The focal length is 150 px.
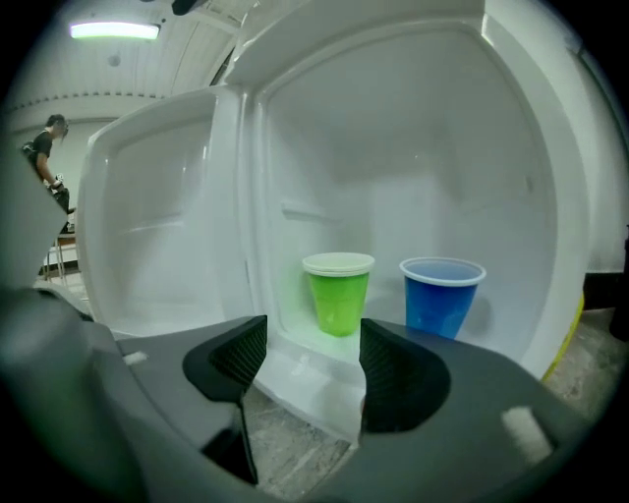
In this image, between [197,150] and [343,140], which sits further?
[343,140]

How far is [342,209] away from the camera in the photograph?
0.248 m

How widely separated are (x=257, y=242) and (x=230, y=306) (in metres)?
0.073

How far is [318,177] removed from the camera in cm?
20.8

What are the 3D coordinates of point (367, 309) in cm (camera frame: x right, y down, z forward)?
(7.2, 8.2, 17.5)

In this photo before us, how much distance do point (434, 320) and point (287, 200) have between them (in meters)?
0.177

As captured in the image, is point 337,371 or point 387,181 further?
point 387,181

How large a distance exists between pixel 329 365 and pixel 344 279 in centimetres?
8.2

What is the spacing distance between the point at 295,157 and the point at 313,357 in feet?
0.730

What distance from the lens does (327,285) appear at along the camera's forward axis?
0.124 m

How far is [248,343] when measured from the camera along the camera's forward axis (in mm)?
69

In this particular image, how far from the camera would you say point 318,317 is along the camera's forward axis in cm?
14.8

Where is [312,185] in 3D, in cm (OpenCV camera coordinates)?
(0.2, -8.4, 19.6)

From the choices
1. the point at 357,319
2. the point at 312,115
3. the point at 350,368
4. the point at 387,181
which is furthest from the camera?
the point at 387,181

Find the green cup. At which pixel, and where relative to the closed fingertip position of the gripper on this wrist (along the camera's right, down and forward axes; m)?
[339,294], offset (0.032, -0.012, 0.017)

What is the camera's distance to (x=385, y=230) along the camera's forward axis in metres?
0.212

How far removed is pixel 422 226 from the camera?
0.181m

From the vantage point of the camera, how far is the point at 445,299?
0.078 m
